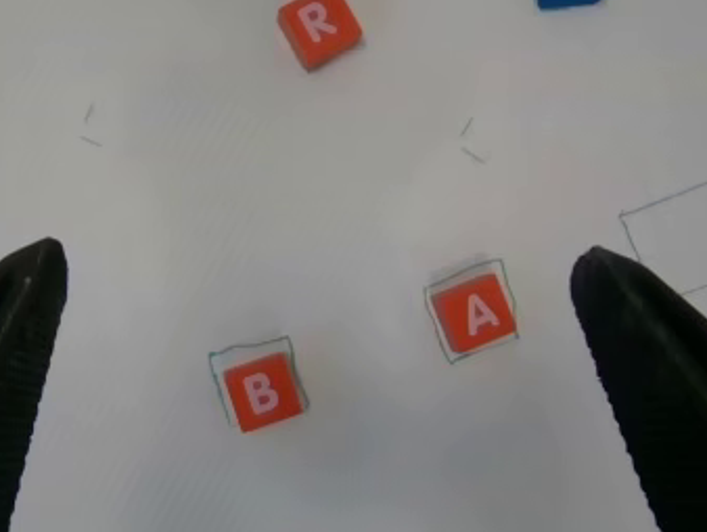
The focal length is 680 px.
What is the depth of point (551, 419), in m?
0.33
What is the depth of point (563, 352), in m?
0.33
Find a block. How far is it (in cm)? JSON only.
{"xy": [318, 21], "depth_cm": 31.5}
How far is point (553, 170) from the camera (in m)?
0.34
